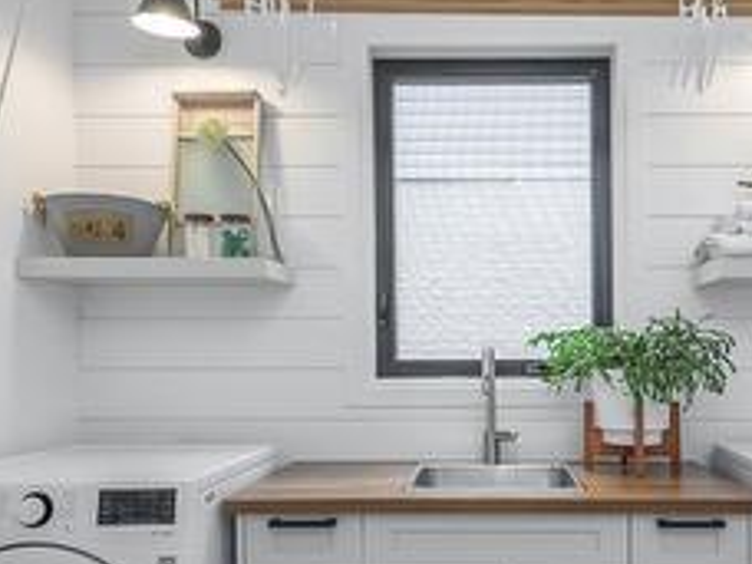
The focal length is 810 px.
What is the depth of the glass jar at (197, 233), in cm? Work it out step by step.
Edge pixels: (199, 213), (199, 259)
Real size ≈ 14.1 cm
Apparent size = 259 - 213 = 46 px
Depth = focal length · real size / apparent size = 810 · 14.1 / 46 = 248.3 cm
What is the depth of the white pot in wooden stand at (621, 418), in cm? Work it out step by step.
Edge pixels: (585, 391), (669, 427)
Real size ≈ 27.2 cm
Apparent size = √((669 - 585)² + (427 - 391)²) = 91 px
Depth = focal length · real size / apparent size = 810 · 27.2 / 91 = 242.1 cm
